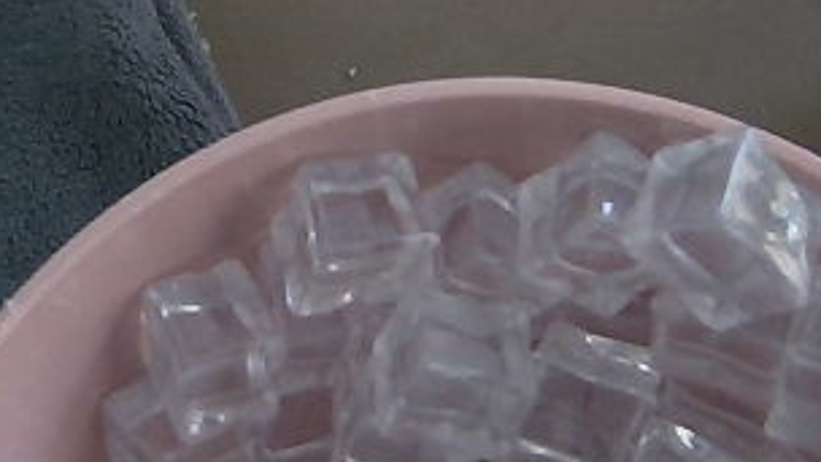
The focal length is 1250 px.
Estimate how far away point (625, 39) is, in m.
0.31
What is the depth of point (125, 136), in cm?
29.4
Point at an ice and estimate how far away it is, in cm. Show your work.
Pixel: (727, 233)
Opposite edges: (656, 154), (800, 304)
Apparent span = sqrt((800 - 656)**2 + (304 - 154)**2) = 208 px
True span ~ 3.4 cm
Depth = focal length * true span / apparent span = 1250 * 3.4 / 208 = 20.4 cm
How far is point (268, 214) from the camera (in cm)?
22.0
